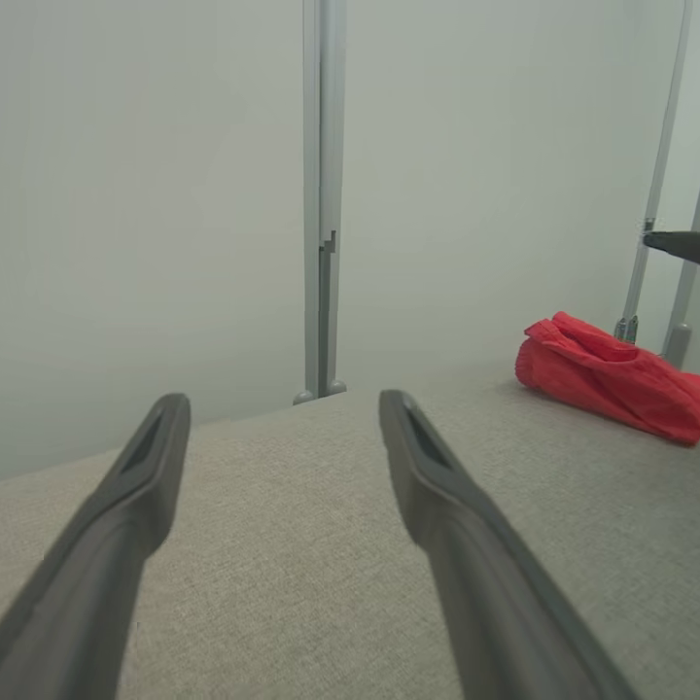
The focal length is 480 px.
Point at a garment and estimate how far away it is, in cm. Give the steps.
Location: (618, 379)
Opposite edges: (604, 417), (636, 346)
Size in pixels = sqrt((636 - 604)^2 + (417 - 346)^2) = 78 px
True size ≈ 6.4 cm
Depth = focal length * true size / size in pixels = 480 * 6.4 / 78 = 39.4 cm
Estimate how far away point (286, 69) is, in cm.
63.8
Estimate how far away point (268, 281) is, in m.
0.72
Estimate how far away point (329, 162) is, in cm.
71.8
